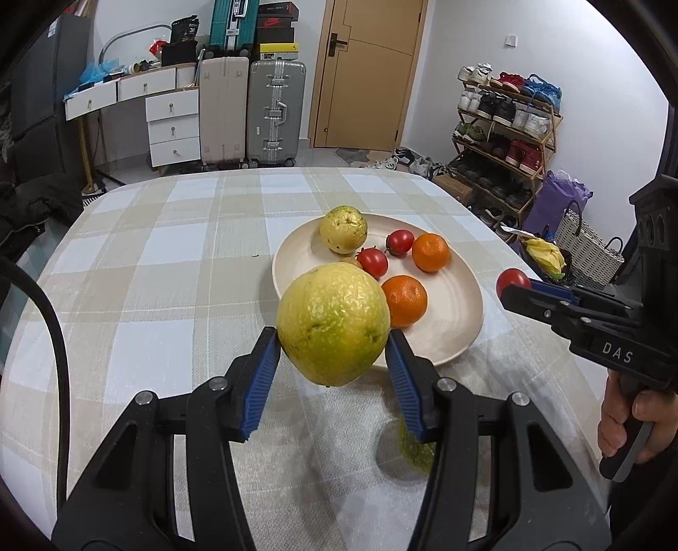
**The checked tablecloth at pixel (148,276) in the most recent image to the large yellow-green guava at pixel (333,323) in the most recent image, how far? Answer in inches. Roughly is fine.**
About 9 inches.

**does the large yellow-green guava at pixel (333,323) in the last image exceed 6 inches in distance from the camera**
No.

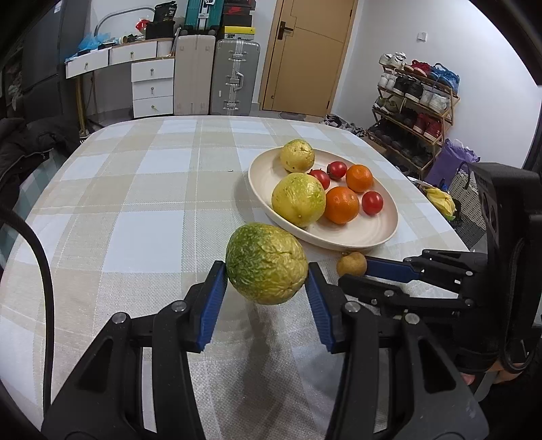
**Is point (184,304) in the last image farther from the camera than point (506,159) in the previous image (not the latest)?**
No.

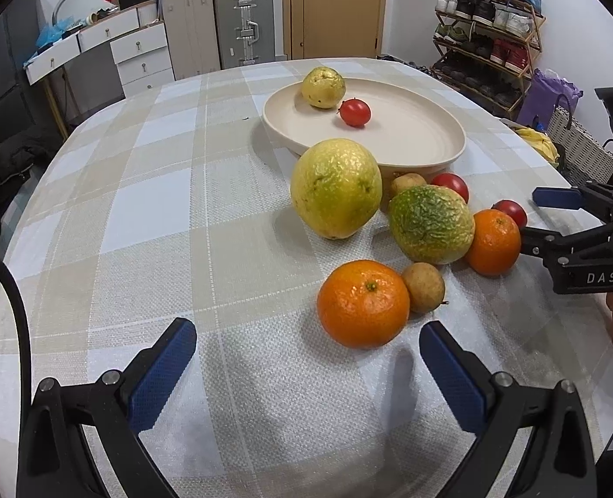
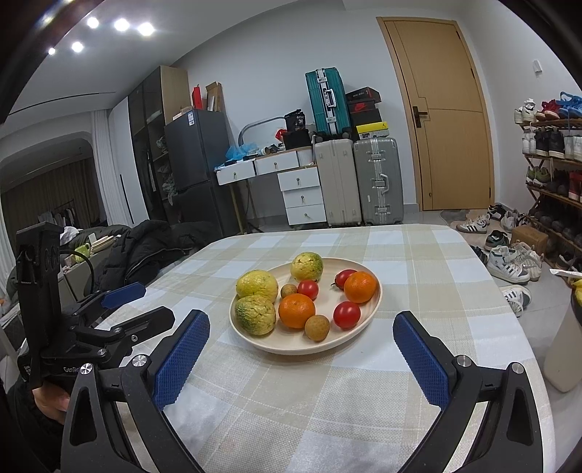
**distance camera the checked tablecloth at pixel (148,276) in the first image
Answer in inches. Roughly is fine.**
About 8 inches.

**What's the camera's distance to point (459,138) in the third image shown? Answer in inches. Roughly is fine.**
About 8 inches.

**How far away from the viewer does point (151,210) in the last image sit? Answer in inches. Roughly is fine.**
About 100 inches.

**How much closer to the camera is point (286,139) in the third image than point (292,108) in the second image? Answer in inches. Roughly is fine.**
80 inches.

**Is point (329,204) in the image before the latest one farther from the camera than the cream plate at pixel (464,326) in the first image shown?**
No.

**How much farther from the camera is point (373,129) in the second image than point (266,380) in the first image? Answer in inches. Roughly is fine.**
58 inches.

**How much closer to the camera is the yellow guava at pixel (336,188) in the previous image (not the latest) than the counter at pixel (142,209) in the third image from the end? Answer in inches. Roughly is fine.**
3 inches.

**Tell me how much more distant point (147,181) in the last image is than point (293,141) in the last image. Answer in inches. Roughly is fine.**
About 24 inches.

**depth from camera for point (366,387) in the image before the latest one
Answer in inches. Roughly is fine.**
About 4 inches.

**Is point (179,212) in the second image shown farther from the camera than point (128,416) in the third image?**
Yes.

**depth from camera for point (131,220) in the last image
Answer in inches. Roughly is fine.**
About 107 inches.

